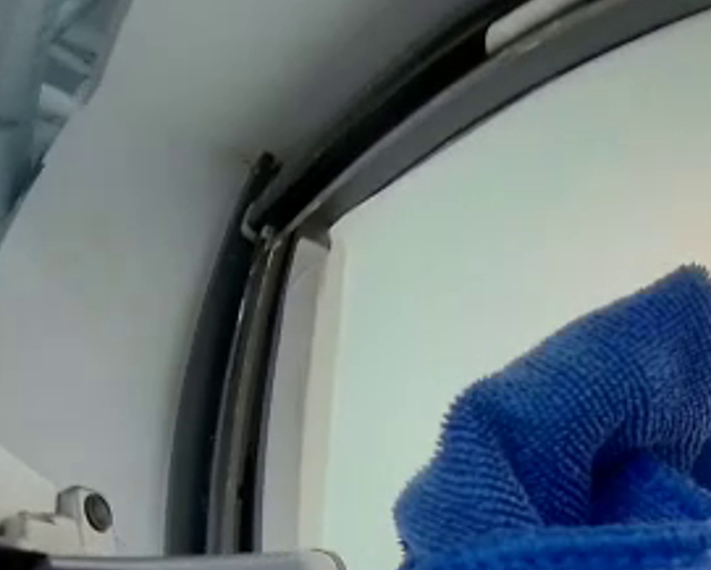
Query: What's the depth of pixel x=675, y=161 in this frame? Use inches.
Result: Approximately 8.4 inches.
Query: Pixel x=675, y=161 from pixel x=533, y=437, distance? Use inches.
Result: Just about 10.2 inches.
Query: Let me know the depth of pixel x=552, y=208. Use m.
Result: Approximately 0.287 meters.
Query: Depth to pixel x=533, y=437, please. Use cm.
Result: It's roughly 6.1 centimeters from the lens.
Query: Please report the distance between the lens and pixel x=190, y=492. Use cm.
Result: 41.7 centimeters, roughly.
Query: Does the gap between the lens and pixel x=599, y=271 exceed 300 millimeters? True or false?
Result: False.
